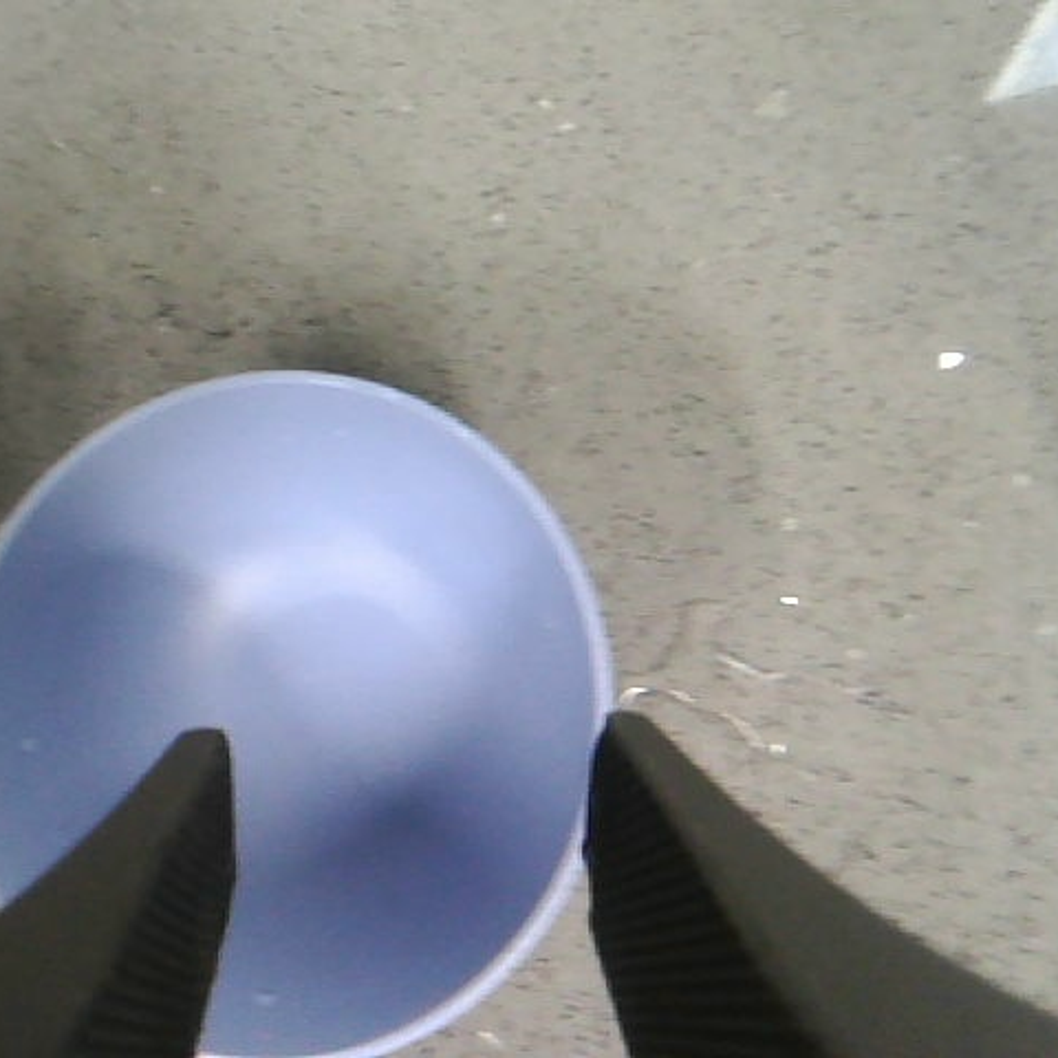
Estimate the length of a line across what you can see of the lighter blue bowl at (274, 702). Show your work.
Physical size ≈ 15.5 cm
Edges: (14, 514), (562, 902)
Size in pixels = √((562 − 14)² + (902 − 514)²) = 671 px
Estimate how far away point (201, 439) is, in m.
0.283
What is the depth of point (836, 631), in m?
0.293
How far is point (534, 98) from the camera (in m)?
0.348
